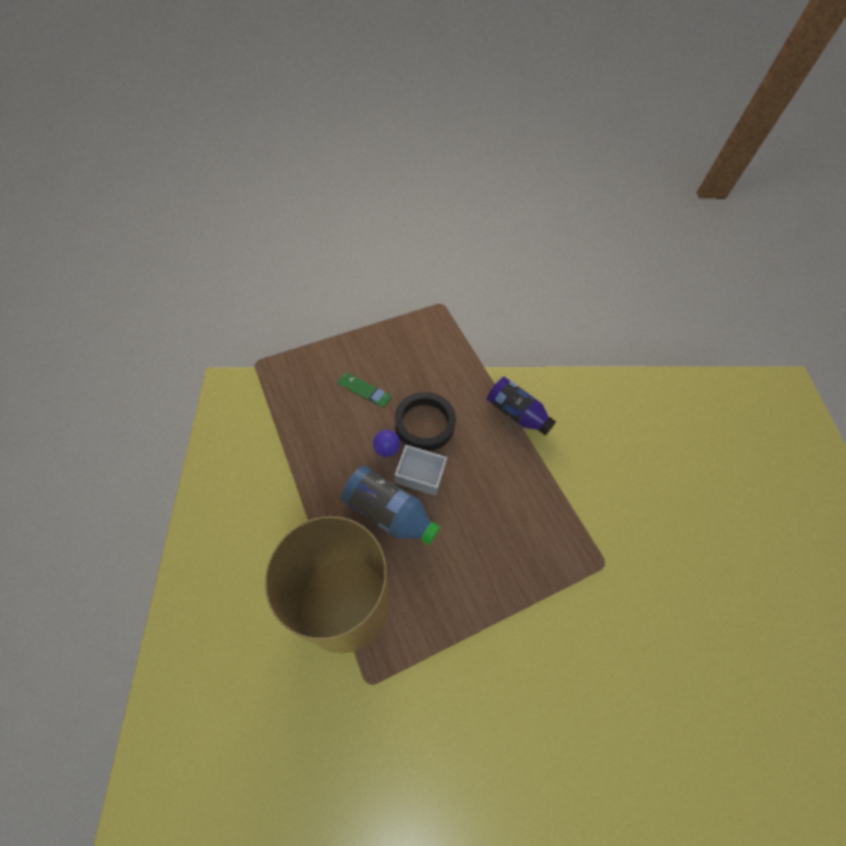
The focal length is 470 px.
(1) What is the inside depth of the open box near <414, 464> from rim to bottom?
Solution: 30 mm
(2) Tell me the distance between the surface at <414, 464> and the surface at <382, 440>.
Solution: 67 mm
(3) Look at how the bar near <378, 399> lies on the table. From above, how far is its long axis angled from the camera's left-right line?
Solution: 30 deg
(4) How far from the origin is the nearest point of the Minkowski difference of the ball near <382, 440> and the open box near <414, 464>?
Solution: 10 mm
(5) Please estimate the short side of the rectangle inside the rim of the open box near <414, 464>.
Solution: 48 mm
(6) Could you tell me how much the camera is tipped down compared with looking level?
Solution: 60 deg
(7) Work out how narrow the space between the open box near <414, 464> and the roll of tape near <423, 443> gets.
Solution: 12 mm
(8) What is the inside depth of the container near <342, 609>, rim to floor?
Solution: 181 mm
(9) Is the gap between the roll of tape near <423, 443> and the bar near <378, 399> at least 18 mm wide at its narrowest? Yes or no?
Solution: yes
